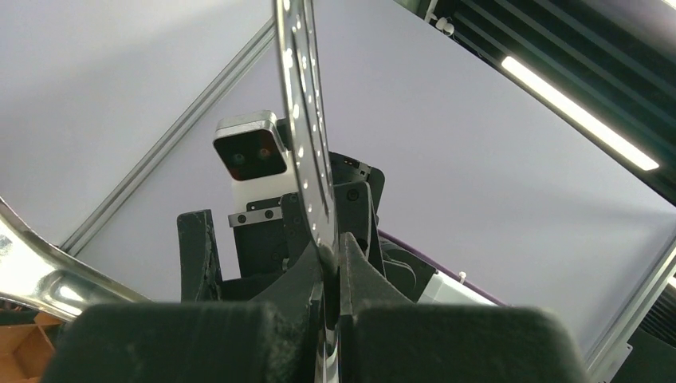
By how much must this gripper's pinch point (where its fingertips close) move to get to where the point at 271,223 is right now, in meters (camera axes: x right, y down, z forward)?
(-0.047, 0.001, 0.097)

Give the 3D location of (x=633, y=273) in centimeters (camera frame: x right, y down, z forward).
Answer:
(65.7, 17.4, 75.8)

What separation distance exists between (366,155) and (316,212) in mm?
726

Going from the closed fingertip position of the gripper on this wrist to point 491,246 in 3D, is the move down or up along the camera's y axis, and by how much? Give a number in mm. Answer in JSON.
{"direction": "down", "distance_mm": 97}

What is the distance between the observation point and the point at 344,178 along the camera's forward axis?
296 mm

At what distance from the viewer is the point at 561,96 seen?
2.297 metres

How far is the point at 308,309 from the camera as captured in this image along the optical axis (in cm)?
7.1

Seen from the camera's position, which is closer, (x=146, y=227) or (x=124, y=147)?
(x=124, y=147)

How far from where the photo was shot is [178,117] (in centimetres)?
80.6

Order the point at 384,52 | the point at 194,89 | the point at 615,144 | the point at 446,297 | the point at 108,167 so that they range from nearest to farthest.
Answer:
the point at 446,297 → the point at 108,167 → the point at 194,89 → the point at 384,52 → the point at 615,144

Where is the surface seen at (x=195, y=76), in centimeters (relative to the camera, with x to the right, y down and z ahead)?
(-32.2, -26.6, 76.1)

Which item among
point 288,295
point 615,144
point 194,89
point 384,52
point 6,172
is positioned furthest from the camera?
point 615,144

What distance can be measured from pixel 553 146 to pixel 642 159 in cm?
201.6

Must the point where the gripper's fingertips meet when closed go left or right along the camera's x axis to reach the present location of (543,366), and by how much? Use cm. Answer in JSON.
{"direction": "right", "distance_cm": 2.0}

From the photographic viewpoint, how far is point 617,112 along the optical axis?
6.841ft

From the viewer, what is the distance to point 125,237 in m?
0.789

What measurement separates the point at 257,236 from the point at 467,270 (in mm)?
643

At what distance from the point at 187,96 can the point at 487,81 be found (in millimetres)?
716

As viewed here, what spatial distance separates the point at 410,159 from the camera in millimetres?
809

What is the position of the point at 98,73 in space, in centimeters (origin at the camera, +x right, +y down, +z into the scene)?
(-39.8, -20.0, 55.9)

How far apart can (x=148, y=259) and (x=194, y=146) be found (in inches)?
11.15

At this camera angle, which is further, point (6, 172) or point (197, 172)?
point (197, 172)

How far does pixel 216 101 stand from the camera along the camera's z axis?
0.843m

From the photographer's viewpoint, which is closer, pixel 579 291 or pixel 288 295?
pixel 288 295

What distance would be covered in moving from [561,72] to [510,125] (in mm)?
1751

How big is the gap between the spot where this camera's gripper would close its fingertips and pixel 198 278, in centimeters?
10.1

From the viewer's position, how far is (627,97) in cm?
196.9
